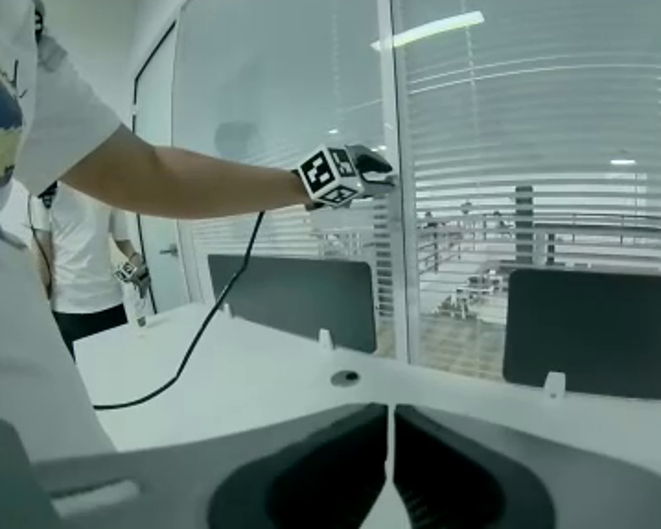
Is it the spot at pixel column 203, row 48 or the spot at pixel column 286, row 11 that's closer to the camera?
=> the spot at pixel column 286, row 11
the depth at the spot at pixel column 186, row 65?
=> 119.7 centimeters
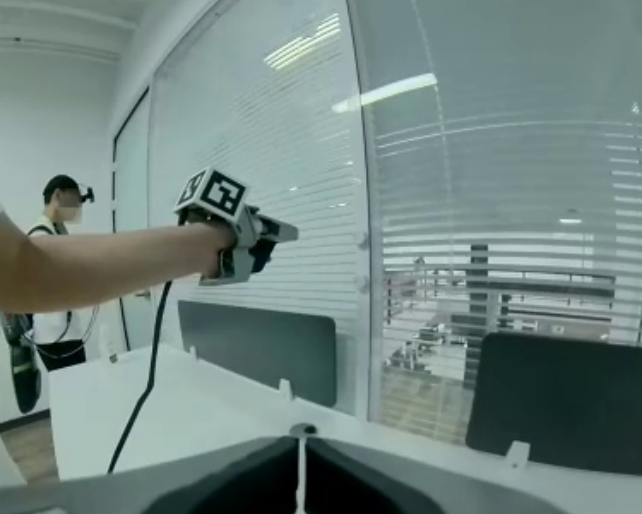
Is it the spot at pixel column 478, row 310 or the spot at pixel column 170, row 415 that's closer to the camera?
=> the spot at pixel column 478, row 310
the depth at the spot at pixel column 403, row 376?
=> 50.2 centimeters
